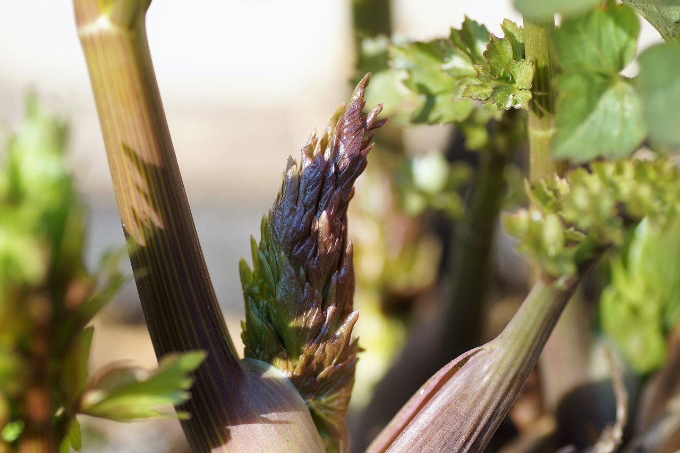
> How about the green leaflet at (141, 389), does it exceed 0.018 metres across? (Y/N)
N.
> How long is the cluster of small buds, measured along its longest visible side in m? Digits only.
0.066
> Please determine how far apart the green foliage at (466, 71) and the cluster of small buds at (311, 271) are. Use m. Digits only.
0.054
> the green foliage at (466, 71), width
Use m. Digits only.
0.019
